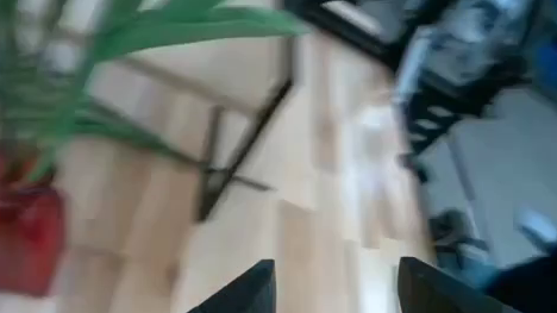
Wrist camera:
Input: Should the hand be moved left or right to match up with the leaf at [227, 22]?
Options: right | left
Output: left
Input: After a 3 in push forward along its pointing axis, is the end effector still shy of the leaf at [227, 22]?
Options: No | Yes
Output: Yes
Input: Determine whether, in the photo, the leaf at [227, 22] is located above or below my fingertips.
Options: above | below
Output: above
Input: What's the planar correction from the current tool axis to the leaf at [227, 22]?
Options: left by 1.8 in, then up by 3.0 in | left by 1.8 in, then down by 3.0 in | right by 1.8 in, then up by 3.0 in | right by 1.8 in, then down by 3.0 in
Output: left by 1.8 in, then up by 3.0 in
